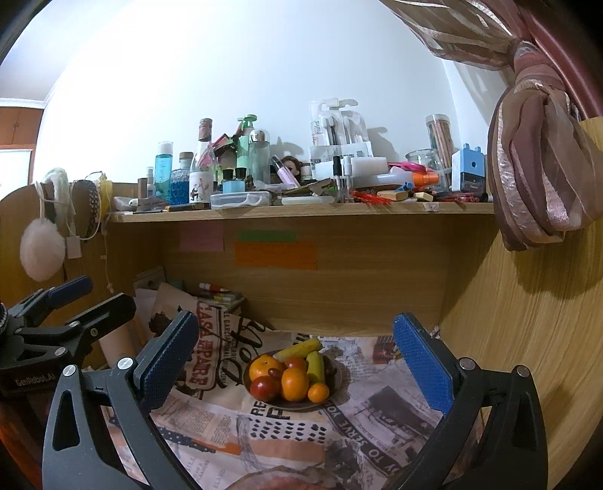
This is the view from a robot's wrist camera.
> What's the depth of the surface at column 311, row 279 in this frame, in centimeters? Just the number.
54.1
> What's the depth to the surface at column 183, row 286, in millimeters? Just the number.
626
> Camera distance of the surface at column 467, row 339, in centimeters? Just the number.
32.2
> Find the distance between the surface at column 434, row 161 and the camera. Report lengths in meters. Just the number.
0.332
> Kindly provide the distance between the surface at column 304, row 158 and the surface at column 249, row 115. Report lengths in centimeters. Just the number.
16.2
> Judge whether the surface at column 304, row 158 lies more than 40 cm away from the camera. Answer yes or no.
Yes
